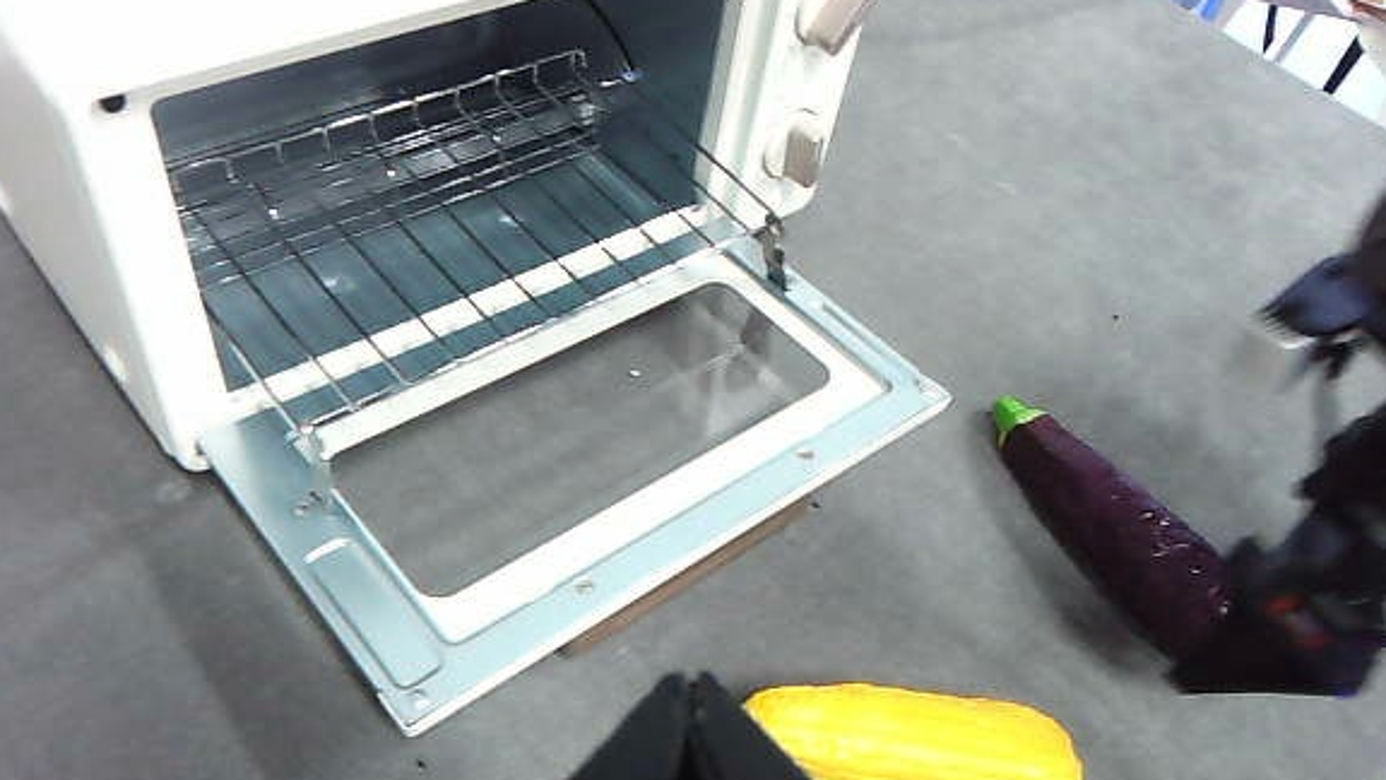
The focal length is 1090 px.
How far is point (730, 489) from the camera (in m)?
0.460
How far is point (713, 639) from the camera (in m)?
0.468
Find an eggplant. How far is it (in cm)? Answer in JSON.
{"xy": [1158, 571], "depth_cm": 47.9}
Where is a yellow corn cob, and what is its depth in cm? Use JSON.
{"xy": [982, 759], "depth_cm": 40.6}
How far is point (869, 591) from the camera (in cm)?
49.5
